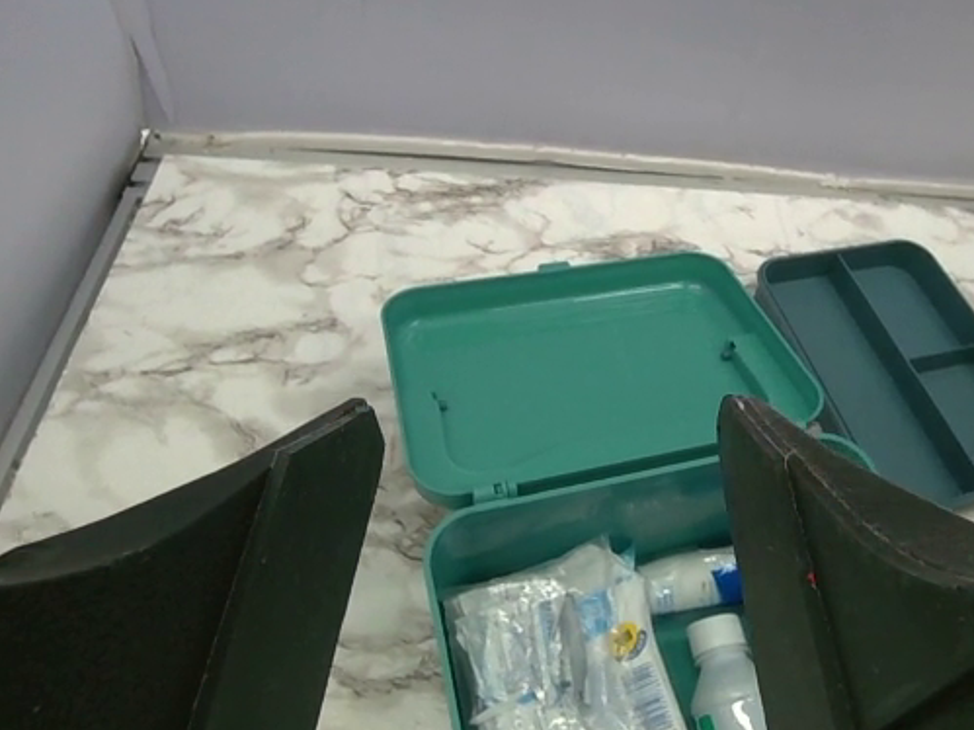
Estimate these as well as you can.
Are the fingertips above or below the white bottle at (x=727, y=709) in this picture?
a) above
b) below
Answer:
a
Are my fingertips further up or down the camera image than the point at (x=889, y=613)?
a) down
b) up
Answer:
b
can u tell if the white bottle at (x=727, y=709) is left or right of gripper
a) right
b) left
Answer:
a
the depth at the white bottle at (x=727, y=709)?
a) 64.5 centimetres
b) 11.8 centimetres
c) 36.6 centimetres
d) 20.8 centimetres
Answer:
c
